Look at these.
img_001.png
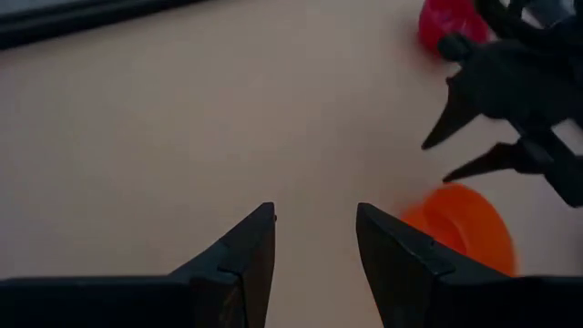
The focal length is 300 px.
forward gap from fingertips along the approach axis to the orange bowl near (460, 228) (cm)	16.8
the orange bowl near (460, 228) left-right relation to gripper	right
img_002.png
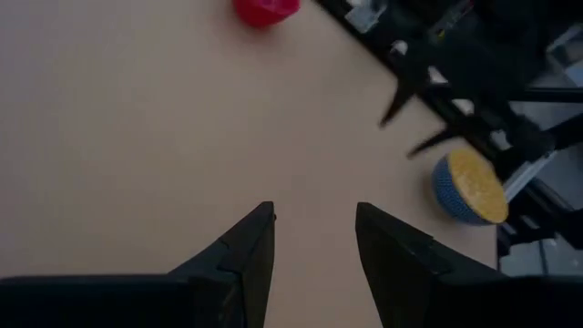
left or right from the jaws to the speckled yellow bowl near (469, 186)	right
